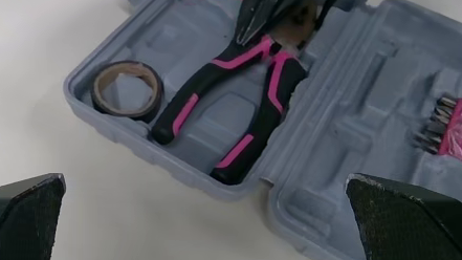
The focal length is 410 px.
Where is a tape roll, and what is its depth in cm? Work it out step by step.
Location: (134, 69)
Opposite edges: (93, 81), (160, 96)
Size in pixels = √((160 − 93)² + (96 − 81)²) = 69 px
Actual size ≈ 4.1 cm
Distance from the camera = focal length × actual size / size in pixels = 410 × 4.1 / 69 = 24.4 cm
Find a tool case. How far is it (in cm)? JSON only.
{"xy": [381, 64], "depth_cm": 26.1}
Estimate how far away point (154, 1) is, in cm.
27.6
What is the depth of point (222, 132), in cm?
23.4
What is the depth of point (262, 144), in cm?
22.1
